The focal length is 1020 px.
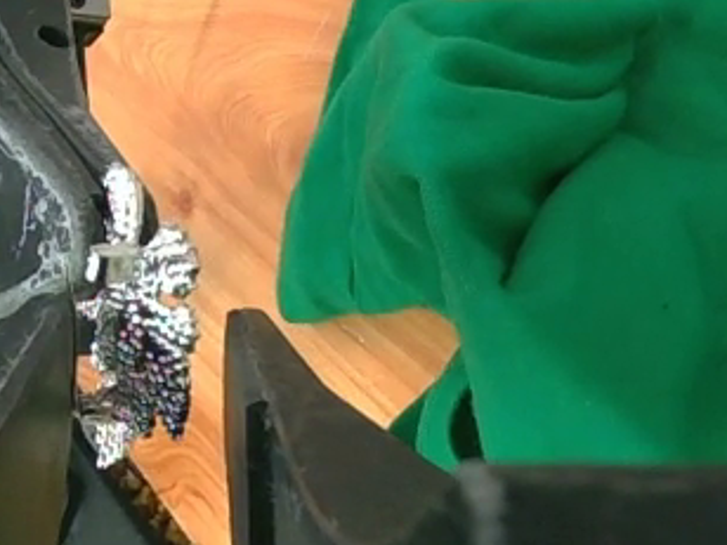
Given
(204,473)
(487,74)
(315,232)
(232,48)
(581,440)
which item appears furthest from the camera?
(232,48)

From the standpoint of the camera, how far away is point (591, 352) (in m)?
0.195

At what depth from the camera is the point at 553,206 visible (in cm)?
22.1

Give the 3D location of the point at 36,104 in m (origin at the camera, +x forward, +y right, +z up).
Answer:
(0.171, -0.058, 0.029)

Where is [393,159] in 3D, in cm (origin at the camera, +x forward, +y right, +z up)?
(20.0, 0.5, 2.2)

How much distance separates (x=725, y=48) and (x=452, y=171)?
0.123 m

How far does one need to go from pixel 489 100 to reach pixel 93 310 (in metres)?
0.101

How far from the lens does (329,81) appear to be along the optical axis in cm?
40.6

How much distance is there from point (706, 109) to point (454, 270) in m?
0.120

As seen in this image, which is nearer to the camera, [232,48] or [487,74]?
[487,74]

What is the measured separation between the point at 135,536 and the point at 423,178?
12.50 inches

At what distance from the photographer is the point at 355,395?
1.234 ft

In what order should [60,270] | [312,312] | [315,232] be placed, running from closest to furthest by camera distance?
[60,270]
[315,232]
[312,312]

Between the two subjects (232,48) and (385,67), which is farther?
(232,48)

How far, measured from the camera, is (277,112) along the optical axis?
0.433 meters

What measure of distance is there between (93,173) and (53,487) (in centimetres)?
5.0

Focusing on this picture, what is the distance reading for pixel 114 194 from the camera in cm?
14.6

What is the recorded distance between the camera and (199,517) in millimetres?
426

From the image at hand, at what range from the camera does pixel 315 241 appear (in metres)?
0.346

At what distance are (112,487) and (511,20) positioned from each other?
32.0 cm

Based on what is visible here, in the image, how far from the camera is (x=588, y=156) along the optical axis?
246mm

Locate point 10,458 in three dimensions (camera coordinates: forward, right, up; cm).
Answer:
(9.6, -3.4, -1.8)
